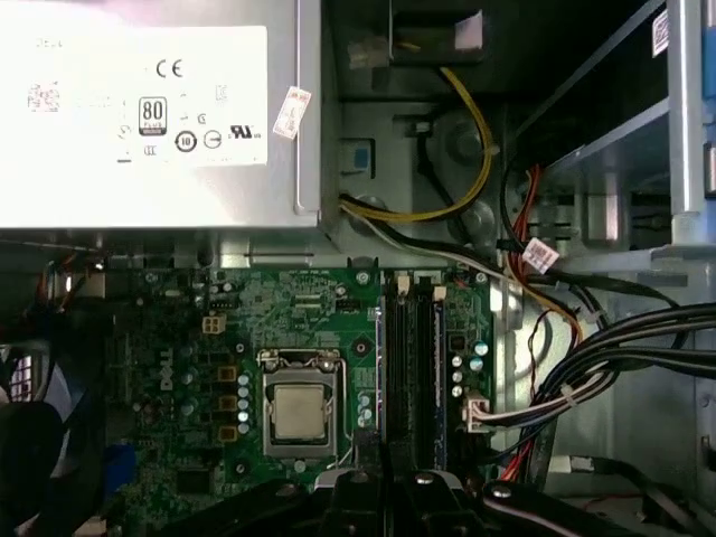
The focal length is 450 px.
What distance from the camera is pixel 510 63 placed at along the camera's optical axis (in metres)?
0.220

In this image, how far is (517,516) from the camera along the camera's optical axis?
0.092m

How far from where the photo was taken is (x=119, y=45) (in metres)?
0.135

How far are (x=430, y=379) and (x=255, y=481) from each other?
12.3cm

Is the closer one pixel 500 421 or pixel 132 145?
pixel 132 145

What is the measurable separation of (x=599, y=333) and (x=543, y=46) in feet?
0.447

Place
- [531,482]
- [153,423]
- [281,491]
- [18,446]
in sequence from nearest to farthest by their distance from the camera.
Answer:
[281,491] < [18,446] < [531,482] < [153,423]

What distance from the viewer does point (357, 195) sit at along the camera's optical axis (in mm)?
285

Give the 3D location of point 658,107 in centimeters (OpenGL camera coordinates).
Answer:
(9.8, 5.4, -14.3)

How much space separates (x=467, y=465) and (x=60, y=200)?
0.781 feet

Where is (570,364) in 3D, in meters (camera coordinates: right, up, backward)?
(0.105, -0.044, -0.216)

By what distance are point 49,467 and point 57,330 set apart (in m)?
0.058

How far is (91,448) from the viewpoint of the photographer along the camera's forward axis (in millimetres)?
218

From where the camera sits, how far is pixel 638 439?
290 millimetres

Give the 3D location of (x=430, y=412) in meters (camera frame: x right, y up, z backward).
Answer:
(0.044, -0.083, -0.264)

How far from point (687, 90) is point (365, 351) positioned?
20.0cm

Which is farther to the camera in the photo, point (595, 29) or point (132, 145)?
point (595, 29)

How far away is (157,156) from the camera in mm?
135

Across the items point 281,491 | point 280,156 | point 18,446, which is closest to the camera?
point 281,491

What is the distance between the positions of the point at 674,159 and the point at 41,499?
0.268 m

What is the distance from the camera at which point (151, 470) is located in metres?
0.273

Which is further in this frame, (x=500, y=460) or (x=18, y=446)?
(x=500, y=460)

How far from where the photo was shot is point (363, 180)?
286mm
